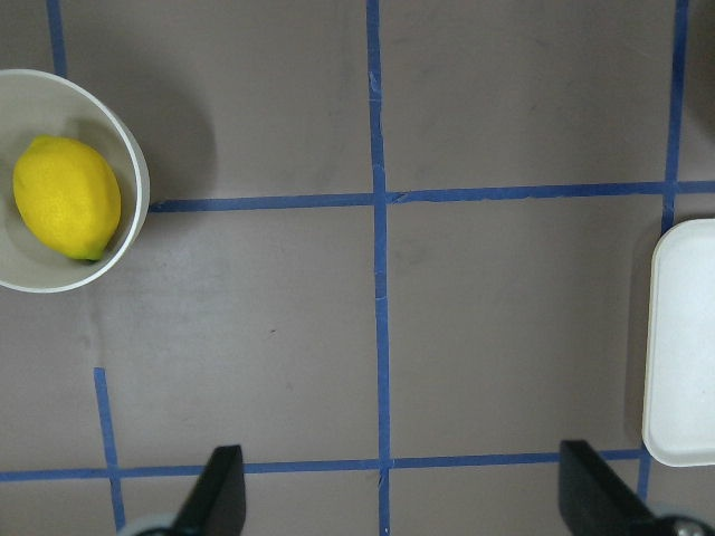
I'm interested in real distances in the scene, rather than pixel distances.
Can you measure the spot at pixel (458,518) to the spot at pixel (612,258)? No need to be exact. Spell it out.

eleven inches

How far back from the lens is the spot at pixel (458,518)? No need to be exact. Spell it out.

nineteen inches

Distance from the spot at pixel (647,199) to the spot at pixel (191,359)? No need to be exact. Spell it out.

sixteen inches

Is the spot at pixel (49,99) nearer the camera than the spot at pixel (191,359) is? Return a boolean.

true

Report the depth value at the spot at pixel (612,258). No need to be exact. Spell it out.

seventeen inches

